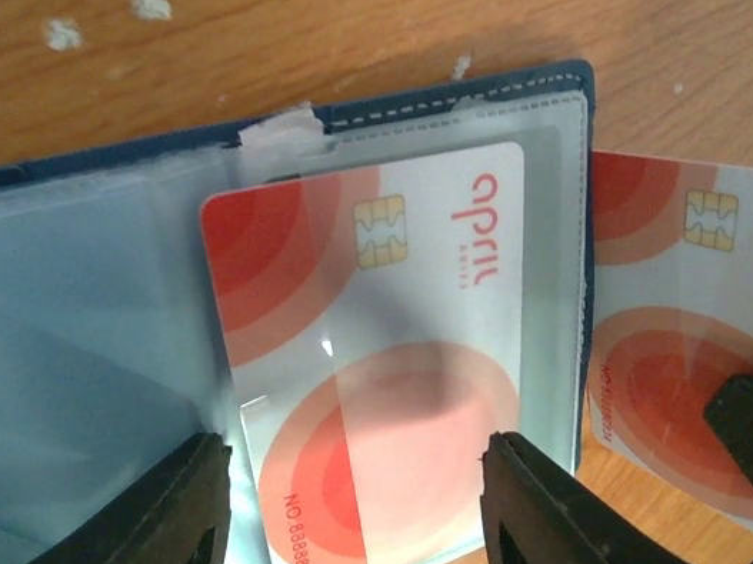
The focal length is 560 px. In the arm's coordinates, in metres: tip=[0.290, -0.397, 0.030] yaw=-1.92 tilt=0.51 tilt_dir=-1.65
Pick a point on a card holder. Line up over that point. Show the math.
Card holder: at (62, 354)
Spot straight below the gripper: (339, 450)
Error right in the image ≈ -0.040 m
Error up in the image ≈ 0.026 m
Image right, in the arm's axes = (cos(yaw), sin(yaw)) = (cos(-1.92), sin(-1.92)) = (-0.342, -0.940)
Image up, in the arm's axes = (-sin(yaw), cos(yaw)) = (0.940, -0.342)
Move = error right × image right + error up × image up = -0.040 × (-0.342, -0.940) + 0.026 × (0.940, -0.342) = (0.038, 0.029) m
Goal = tip + move = (0.290, -0.397) + (0.038, 0.029) = (0.328, -0.368) m
Length of the move = √(0.038² + 0.029²) = 0.048 m
Lined up to begin with (within 0.02 m)? 0.048 ≥ 0.02, so no
